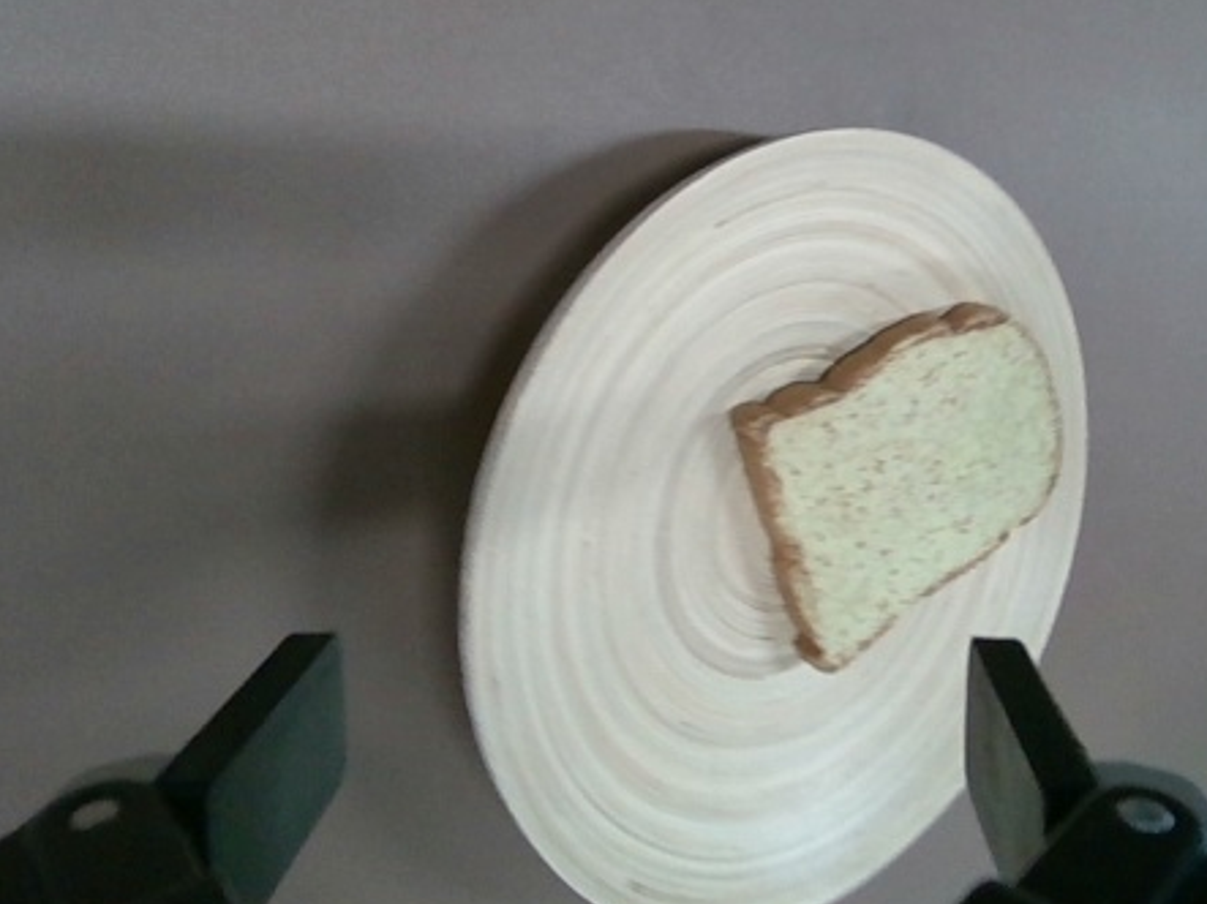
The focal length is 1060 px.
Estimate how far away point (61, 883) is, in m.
0.094
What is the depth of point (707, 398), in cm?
38.0
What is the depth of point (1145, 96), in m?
0.560
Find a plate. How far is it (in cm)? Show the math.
Pixel: (709, 785)
Edges: (570, 881), (975, 166)
Size in the image = sqrt((975 - 570)**2 + (881 - 166)**2) = 822 px
True size ~ 29.3 cm
Distance from the camera = focal length * true size / size in the image = 1060 * 29.3 / 822 = 37.8 cm
